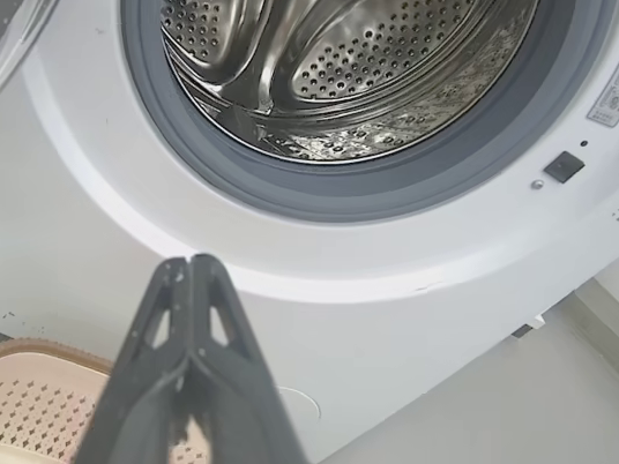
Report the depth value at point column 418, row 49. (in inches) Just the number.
32.8
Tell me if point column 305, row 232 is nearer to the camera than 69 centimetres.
yes
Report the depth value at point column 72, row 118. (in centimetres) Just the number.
44.7
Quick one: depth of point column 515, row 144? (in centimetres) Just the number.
49.2
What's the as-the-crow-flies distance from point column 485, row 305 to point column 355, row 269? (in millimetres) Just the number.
125
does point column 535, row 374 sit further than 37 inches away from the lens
yes
